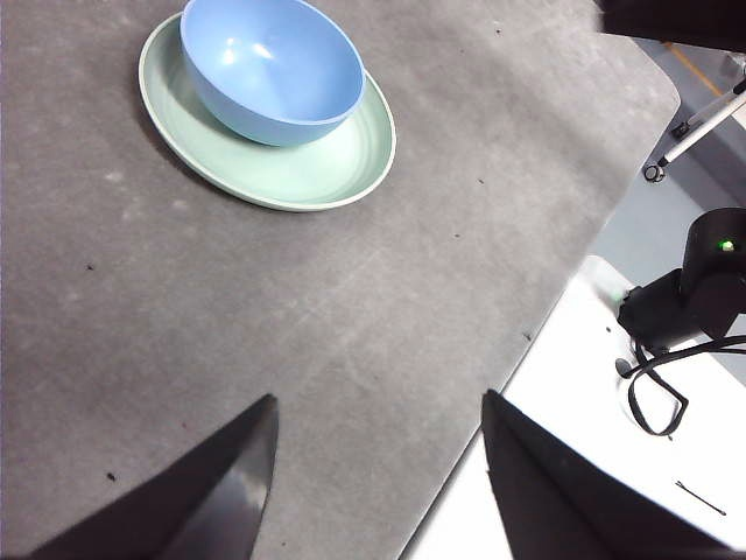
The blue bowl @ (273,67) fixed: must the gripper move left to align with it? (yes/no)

yes

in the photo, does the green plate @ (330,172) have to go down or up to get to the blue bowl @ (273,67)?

up

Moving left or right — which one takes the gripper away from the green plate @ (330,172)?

right

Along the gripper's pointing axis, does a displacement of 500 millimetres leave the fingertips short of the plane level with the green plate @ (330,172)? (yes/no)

no

